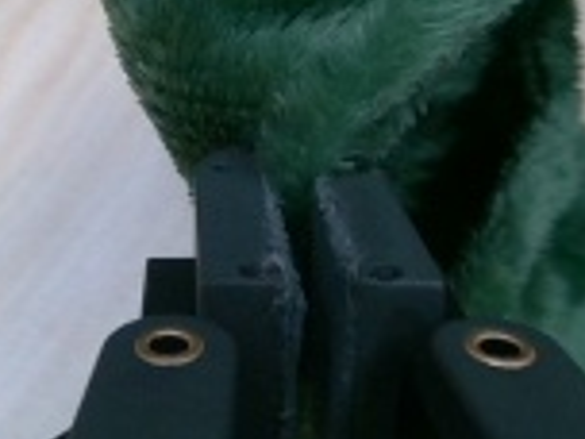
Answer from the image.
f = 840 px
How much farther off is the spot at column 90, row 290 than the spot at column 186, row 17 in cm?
13.0
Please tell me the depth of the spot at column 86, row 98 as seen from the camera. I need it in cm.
27.1
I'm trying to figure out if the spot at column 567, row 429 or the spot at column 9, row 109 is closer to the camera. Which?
spot at column 567, row 429
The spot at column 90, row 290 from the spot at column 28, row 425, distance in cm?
4.1
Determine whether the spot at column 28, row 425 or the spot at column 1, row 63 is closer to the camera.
spot at column 28, row 425
